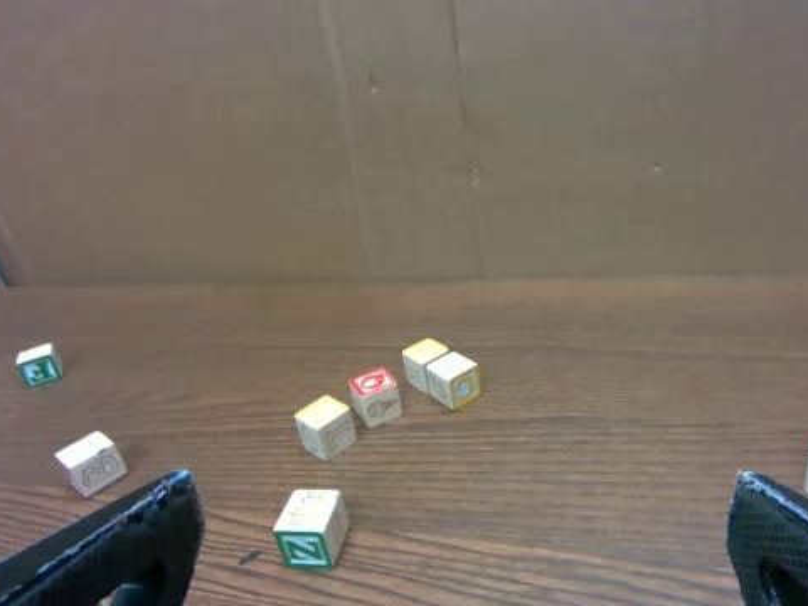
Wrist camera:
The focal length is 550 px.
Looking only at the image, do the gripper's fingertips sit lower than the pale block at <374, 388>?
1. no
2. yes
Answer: 2. yes
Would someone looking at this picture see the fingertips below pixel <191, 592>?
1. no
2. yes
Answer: 1. no
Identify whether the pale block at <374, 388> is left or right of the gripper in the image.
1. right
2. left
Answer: 2. left
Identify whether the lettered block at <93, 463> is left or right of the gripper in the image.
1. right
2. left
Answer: 2. left
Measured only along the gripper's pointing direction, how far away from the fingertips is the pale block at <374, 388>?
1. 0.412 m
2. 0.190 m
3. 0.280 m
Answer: 3. 0.280 m
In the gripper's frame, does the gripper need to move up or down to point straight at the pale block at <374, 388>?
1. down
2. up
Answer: 1. down
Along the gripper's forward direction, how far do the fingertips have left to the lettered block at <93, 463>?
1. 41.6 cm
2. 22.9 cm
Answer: 2. 22.9 cm
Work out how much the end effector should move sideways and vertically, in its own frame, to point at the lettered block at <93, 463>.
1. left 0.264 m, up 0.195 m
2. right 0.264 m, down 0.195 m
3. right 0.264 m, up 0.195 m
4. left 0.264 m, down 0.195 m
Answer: 4. left 0.264 m, down 0.195 m
